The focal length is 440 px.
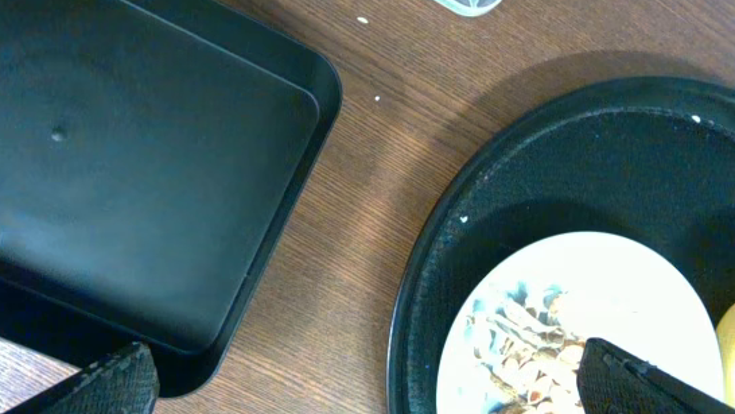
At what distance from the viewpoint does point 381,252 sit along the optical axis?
26.6 centimetres

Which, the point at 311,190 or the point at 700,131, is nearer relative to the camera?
the point at 311,190

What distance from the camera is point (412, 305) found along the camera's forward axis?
257 millimetres

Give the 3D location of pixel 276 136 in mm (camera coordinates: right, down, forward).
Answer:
(-53, -41, 258)

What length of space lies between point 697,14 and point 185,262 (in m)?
0.382

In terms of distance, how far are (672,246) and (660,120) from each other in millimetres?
86

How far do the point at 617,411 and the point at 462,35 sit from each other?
248 mm

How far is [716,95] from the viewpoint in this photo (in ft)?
0.930

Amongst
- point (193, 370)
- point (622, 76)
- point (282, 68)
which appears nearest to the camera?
point (193, 370)

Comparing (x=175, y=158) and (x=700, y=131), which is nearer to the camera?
(x=175, y=158)

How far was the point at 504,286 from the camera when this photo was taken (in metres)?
0.266

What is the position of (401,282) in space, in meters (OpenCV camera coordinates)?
(0.019, 0.043, 0.249)

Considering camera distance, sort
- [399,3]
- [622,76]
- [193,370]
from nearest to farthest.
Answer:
[193,370], [399,3], [622,76]

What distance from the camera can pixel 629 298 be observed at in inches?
11.02

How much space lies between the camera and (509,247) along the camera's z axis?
0.275m

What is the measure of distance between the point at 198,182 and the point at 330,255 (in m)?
0.087

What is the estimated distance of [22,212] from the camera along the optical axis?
237mm

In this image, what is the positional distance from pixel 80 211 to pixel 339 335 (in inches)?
6.36

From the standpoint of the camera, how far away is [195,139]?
25.1 centimetres

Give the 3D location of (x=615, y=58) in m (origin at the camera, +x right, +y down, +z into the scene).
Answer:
(0.169, -0.101, 0.295)

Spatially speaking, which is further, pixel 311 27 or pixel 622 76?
pixel 622 76

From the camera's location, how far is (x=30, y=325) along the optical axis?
21.6cm
